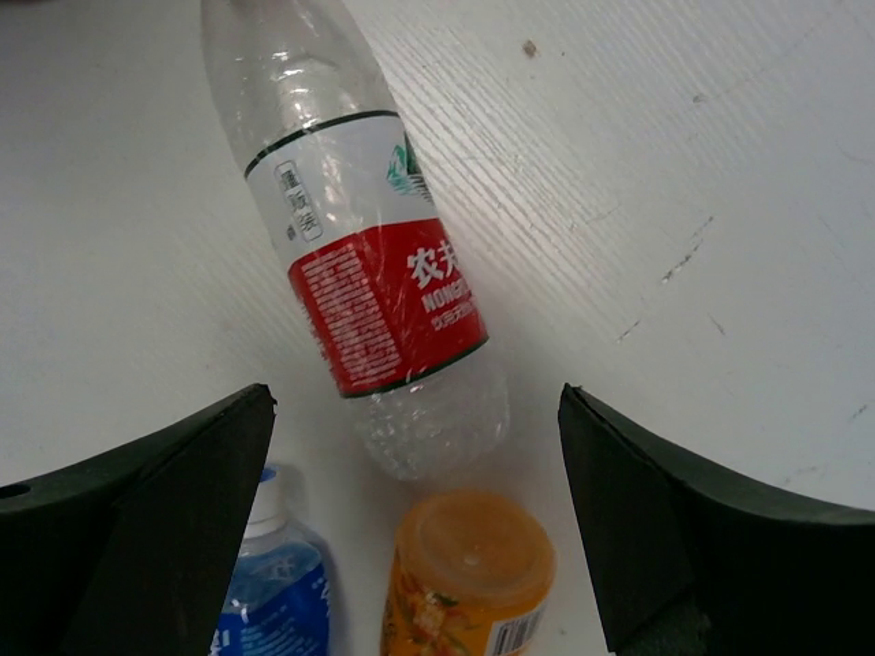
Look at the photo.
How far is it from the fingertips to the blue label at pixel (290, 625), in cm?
Roughly 13.6 centimetres.
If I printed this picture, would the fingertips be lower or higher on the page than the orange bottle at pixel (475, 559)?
In the picture, the fingertips appear higher than the orange bottle at pixel (475, 559).
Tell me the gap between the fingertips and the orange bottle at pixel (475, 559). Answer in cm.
It's 8.5 centimetres.
